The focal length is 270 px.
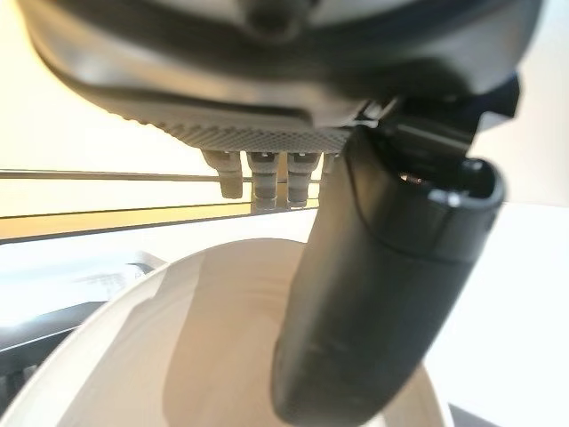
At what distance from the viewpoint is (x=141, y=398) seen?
100 mm

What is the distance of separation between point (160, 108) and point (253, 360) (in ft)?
0.368

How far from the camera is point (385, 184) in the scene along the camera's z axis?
48 millimetres

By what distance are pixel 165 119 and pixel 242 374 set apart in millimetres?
109

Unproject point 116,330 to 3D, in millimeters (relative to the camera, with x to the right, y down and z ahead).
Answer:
(-64, 37, 97)

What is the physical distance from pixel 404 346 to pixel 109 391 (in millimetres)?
101

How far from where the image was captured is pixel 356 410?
0.247 feet

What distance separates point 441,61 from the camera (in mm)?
49

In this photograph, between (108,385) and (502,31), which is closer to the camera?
(502,31)

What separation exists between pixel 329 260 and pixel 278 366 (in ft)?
0.144

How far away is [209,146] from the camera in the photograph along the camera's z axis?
0.085m

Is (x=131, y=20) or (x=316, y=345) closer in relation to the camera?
(x=131, y=20)

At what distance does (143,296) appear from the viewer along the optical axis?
0.357ft

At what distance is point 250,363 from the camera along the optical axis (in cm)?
12.7

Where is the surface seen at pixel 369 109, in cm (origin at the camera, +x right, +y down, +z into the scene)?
(1.6, -2.6, 6.0)

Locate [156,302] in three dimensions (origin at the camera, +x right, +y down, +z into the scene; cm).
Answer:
(-5.8, 3.1, 11.2)

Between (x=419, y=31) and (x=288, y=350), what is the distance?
7.9 centimetres

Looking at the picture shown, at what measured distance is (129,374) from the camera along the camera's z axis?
0.323 ft

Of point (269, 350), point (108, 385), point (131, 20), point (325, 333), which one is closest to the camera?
point (131, 20)

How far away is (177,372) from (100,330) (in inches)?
1.34

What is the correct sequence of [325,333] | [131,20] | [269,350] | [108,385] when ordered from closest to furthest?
[131,20]
[325,333]
[108,385]
[269,350]

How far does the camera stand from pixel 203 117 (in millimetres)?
67

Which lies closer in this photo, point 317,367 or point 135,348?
point 317,367
